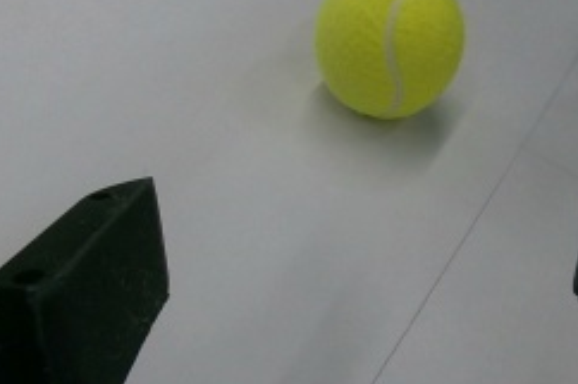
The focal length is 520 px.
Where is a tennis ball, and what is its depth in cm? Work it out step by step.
Pixel: (390, 32)
Edge pixels: (316, 42), (462, 42)
Apparent size = 462 - 316 = 146 px
Actual size ≈ 6.1 cm
Depth = focal length × actual size / apparent size = 520 × 6.1 / 146 = 21.7 cm
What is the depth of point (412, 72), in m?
0.210
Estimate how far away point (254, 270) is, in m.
0.194
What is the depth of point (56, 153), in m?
0.213
